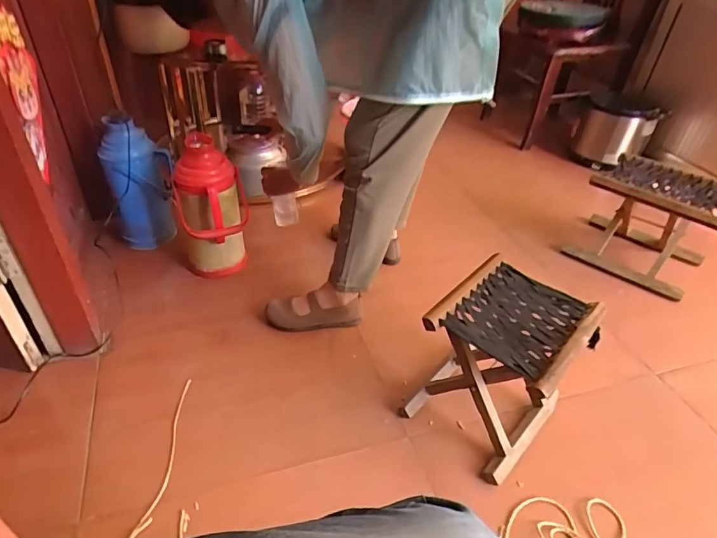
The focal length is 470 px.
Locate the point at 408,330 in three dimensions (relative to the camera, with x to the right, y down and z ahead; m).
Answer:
(0.112, 0.141, 1.092)

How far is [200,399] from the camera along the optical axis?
93.2 centimetres

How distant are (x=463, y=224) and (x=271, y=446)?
37.62 inches

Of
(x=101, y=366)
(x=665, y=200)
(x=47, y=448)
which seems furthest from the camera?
(x=665, y=200)

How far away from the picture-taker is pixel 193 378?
38.60 inches

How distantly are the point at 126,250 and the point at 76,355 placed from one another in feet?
1.248

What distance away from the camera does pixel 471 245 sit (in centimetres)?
150.7

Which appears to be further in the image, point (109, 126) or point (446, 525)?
point (109, 126)

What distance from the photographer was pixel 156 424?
34.40 inches

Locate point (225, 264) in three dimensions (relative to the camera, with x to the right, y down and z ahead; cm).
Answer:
(-35.5, -1.1, 121.6)

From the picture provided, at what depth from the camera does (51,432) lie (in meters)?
0.879

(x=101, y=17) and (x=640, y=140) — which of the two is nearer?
(x=101, y=17)

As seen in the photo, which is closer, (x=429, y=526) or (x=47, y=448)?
(x=429, y=526)

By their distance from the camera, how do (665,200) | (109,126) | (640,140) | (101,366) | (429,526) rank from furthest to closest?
1. (640,140)
2. (665,200)
3. (109,126)
4. (101,366)
5. (429,526)

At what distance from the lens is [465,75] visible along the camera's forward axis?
844 millimetres

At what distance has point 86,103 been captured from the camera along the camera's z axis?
1.132 m

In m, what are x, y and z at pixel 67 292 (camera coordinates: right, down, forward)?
(-0.599, 0.050, 0.917)

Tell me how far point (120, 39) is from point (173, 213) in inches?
18.31

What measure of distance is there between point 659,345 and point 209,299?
1095mm

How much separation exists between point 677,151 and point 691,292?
785 mm

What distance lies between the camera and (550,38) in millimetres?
1810

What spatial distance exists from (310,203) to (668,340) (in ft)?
3.468

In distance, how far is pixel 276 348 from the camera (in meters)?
1.072
